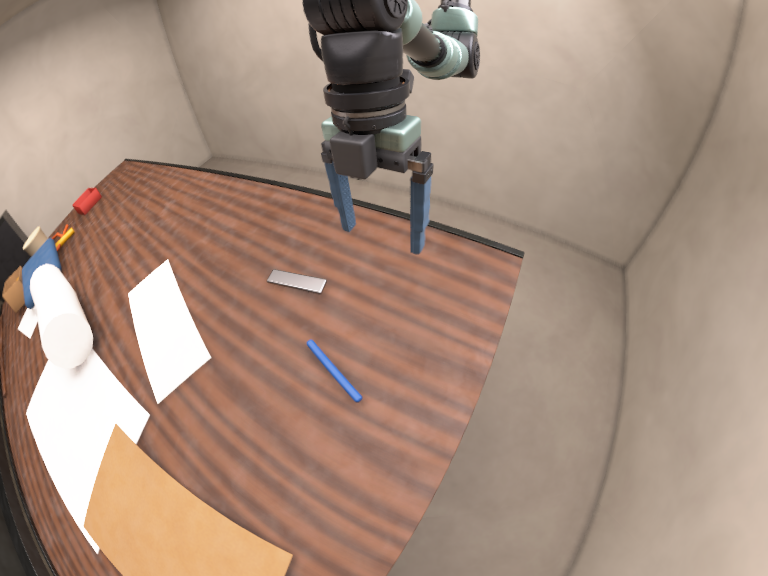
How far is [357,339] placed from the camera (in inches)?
19.48

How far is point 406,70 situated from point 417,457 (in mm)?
483

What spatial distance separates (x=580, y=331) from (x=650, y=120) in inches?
44.46

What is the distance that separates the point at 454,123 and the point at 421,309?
1337mm

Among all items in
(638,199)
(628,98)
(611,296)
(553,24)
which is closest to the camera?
(553,24)

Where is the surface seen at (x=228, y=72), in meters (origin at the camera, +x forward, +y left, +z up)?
(1.701, 1.264, 1.752)

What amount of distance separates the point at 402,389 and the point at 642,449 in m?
1.106

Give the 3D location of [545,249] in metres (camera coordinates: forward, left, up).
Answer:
(1.598, -0.985, 0.235)

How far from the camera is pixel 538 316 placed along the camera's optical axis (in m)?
1.345

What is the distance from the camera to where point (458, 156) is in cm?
156.9

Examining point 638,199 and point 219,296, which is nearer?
point 219,296

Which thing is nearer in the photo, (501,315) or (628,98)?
(501,315)

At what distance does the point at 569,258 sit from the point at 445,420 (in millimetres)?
1593

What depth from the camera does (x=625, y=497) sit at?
24.91 inches

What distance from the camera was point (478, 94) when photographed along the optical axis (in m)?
1.212

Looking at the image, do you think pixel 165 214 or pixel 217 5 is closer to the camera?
pixel 165 214

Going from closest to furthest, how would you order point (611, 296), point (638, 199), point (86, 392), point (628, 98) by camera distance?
point (86, 392) → point (628, 98) → point (638, 199) → point (611, 296)

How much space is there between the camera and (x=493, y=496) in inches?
35.28

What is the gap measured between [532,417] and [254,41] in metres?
2.773

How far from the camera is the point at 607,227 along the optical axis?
1358mm

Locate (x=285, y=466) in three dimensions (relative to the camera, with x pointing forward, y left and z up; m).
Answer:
(0.373, 0.150, -0.272)

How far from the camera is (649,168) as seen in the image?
96.3 centimetres

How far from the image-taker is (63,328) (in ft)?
1.319
